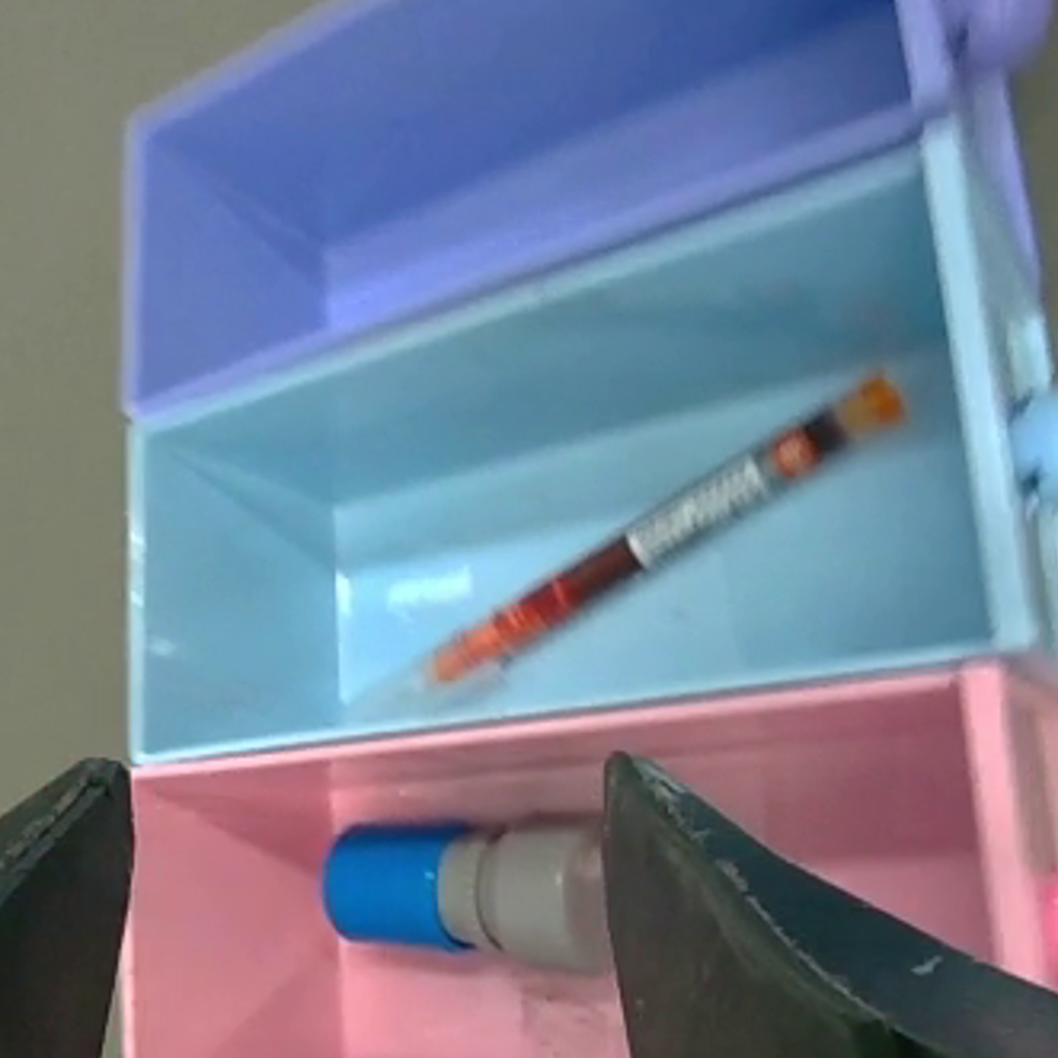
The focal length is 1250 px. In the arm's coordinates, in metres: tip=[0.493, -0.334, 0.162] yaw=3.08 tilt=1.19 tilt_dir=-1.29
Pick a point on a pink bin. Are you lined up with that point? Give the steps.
Pink bin: pixel (282, 1043)
Where the gripper would land if lowered straight down: (793, 823)
Offset right in the image ~ -0.107 m
Offset up in the image ~ -0.048 m
Image right, in the arm's axes = (cos(yaw), sin(yaw)) = (cos(3.08), sin(3.08)) = (-0.998, 0.062)
Image up, in the arm's axes = (-sin(yaw), cos(yaw)) = (-0.062, -0.998)
Move = offset right * image right + offset up * image up = -0.107 * (-0.998, 0.062) + (-0.048) * (-0.062, -0.998) = (0.110, 0.041) m
Goal = tip + move = (0.493, -0.334) + (0.110, 0.041) = (0.603, -0.293) m
Length of the move = sqrt(0.110**2 + 0.041**2) = 0.117 m
Lined up (within 0.02 m)? 0.117 >= 0.02, so no
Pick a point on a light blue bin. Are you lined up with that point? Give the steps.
Light blue bin: pixel (346, 509)
Where the gripper would land if lowered straight down: (793, 823)
Offset right in the image ~ -0.105 m
Offset up in the image ~ 0.082 m
Image right, in the arm's axes = (cos(yaw), sin(yaw)) = (cos(3.08), sin(3.08)) = (-0.998, 0.062)
Image up, in the arm's axes = (-sin(yaw), cos(yaw)) = (-0.062, -0.998)
Move = offset right * image right + offset up * image up = -0.105 * (-0.998, 0.062) + 0.082 * (-0.062, -0.998) = (0.100, -0.088) m
Goal = tip + move = (0.493, -0.334) + (0.100, -0.088) = (0.593, -0.422) m
Length of the move = sqrt(0.100**2 + (-0.088)**2) = 0.133 m
Lined up (within 0.02 m)? 0.133 >= 0.02, so no
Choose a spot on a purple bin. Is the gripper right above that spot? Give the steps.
Purple bin: pixel (644, 46)
Where the gripper would land if lowered straight down: (793, 823)
Offset right in the image ~ -0.009 m
Offset up in the image ~ 0.161 m
Image right, in the arm's axes = (cos(yaw), sin(yaw)) = (cos(3.08), sin(3.08)) = (-0.998, 0.062)
Image up, in the arm's axes = (-sin(yaw), cos(yaw)) = (-0.062, -0.998)
Move = offset right * image right + offset up * image up = -0.009 * (-0.998, 0.062) + 0.161 * (-0.062, -0.998) = (-0.001, -0.161) m
Goal = tip + move = (0.493, -0.334) + (-0.001, -0.161) = (0.492, -0.495) m
Length of the move = sqrt((-0.001)**2 + (-0.161)**2) = 0.161 m
Lined up (within 0.02 m)? 0.161 >= 0.02, so no
